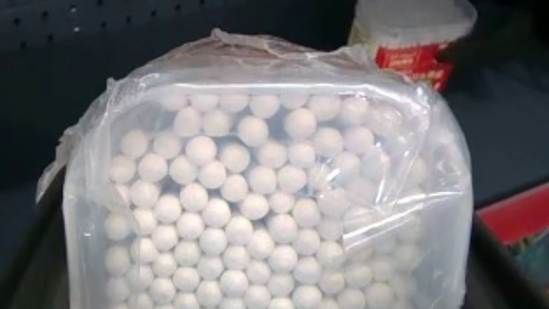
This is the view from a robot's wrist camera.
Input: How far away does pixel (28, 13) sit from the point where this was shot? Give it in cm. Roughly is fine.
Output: 49
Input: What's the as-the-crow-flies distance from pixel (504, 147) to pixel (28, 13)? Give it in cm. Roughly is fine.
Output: 42
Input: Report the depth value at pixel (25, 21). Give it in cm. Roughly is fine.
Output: 49
